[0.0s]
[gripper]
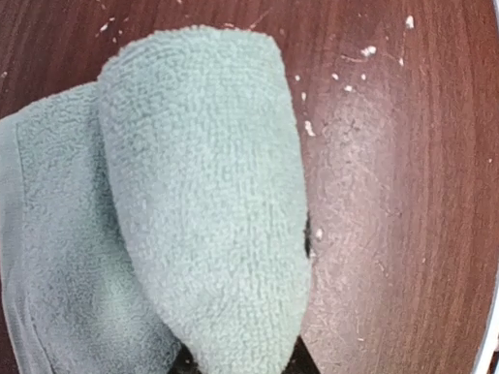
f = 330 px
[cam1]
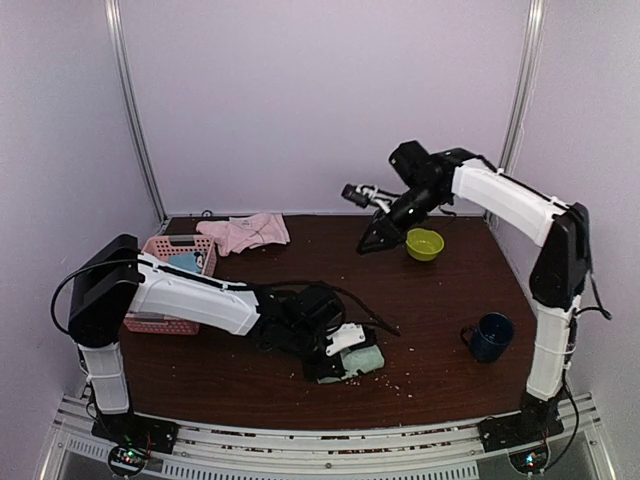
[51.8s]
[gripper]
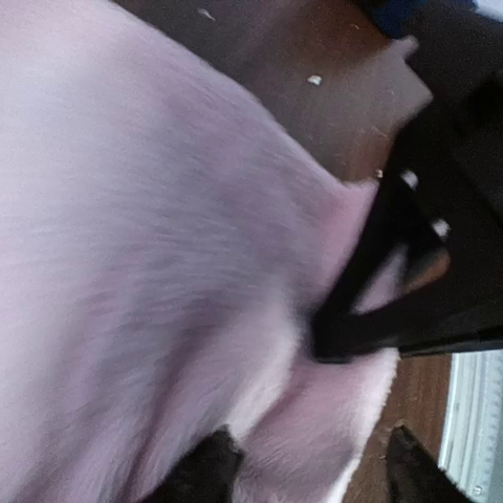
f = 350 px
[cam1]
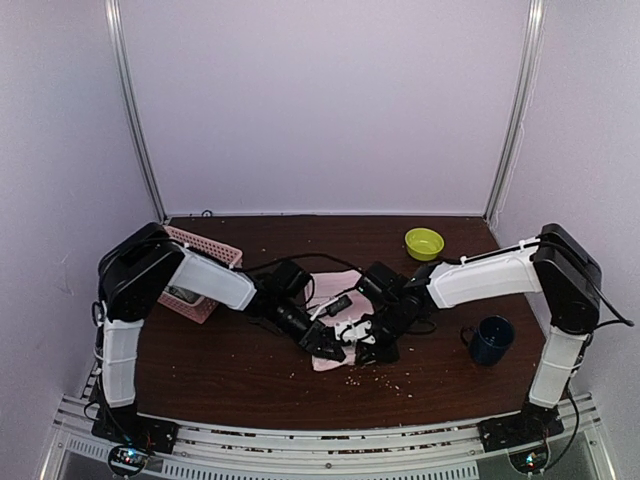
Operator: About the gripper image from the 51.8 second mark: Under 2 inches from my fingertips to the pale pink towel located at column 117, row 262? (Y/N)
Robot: N
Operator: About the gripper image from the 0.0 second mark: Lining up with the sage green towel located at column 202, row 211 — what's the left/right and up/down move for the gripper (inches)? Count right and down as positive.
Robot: -0.4, -1.8
